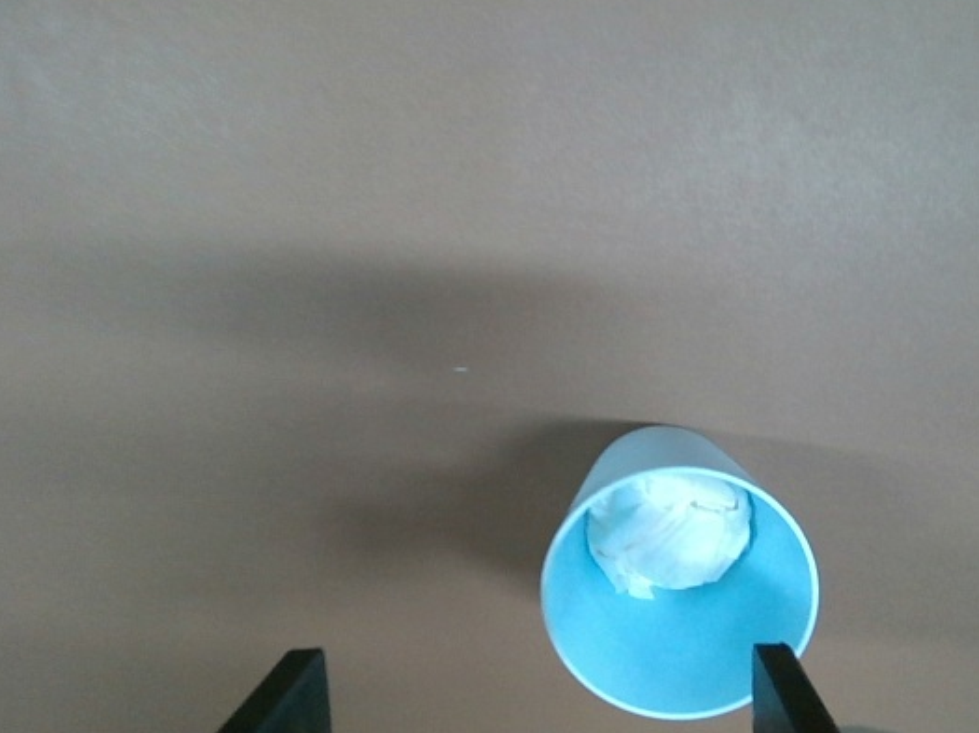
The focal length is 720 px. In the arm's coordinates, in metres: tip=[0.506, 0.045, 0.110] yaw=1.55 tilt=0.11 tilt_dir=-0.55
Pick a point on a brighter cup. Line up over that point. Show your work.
Brighter cup: pixel (670, 655)
Spot straight below the gripper: (558, 572)
Error right in the image ≈ 0.033 m
Error up in the image ≈ -0.036 m
Image right, in the arm's axes = (cos(yaw), sin(yaw)) = (cos(1.55), sin(1.55)) = (0.021, 1.000)
Image up, in the arm's axes = (-sin(yaw), cos(yaw)) = (-1.000, 0.021)
Move = error right × image right + error up × image up = 0.033 × (0.021, 1.000) + (-0.036) × (-1.000, 0.021) = (0.037, 0.032) m
Goal = tip + move = (0.506, 0.045) + (0.037, 0.032) = (0.543, 0.077) m
Length of the move = √(0.037² + 0.032²) = 0.049 m
Lined up already (within 0.02 m)? 0.049 ≥ 0.02, so no
